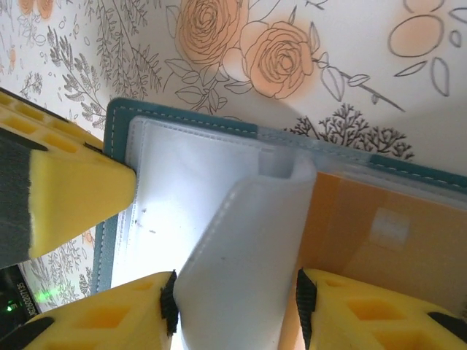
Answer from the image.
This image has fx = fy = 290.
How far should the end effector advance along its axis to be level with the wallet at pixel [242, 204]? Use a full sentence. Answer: The forward distance from the fingertips along the tool axis to the wallet at pixel [242, 204] is 0.5 centimetres.
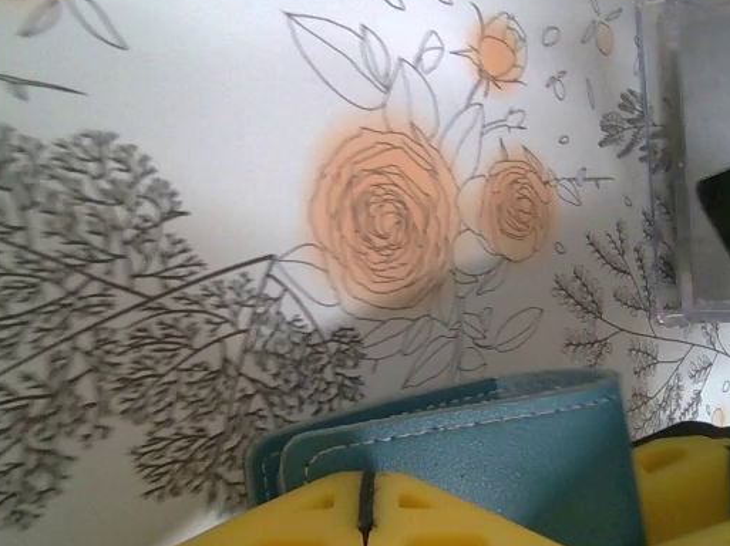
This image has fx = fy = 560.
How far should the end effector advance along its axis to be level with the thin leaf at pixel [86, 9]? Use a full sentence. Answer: The forward distance from the fingertips along the tool axis to the thin leaf at pixel [86, 9] is 2.6 centimetres.
